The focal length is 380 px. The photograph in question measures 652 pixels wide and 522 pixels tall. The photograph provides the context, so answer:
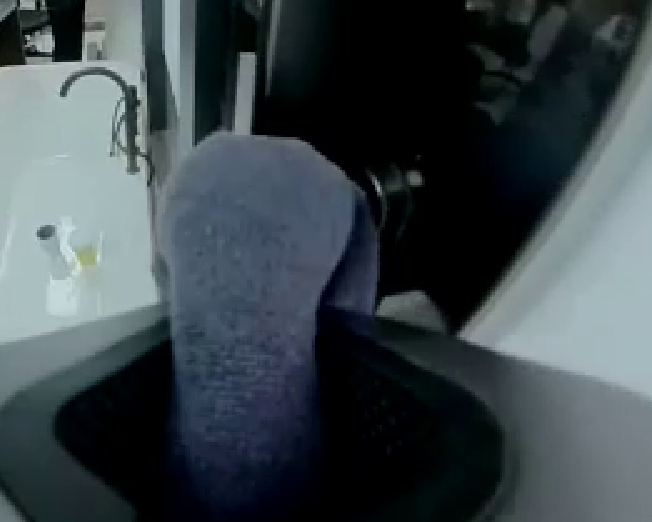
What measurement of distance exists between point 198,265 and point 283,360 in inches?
1.11

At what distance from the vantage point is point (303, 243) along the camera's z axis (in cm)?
9.1

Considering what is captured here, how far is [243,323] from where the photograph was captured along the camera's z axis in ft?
0.28

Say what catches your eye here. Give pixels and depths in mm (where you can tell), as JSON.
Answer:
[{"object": "dark handle knob", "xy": [403, 196]}, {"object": "cloth", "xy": [256, 295], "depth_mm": 85}]

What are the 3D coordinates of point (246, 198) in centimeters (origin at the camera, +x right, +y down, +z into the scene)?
(-1.8, -1.4, 8.6)

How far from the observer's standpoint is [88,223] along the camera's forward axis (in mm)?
1275

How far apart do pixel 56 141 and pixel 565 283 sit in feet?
6.21

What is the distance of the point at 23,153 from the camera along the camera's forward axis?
4.443 ft

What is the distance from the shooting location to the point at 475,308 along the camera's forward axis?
0.11m

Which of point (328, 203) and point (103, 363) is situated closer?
point (103, 363)

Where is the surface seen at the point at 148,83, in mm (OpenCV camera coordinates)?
(-910, -873, 1641)

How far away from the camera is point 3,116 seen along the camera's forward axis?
1.22 meters

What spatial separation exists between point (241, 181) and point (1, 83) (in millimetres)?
1924

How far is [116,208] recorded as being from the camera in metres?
1.32

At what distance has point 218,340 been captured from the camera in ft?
0.27

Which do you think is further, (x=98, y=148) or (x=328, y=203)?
(x=98, y=148)

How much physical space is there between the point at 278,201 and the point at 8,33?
259.8cm
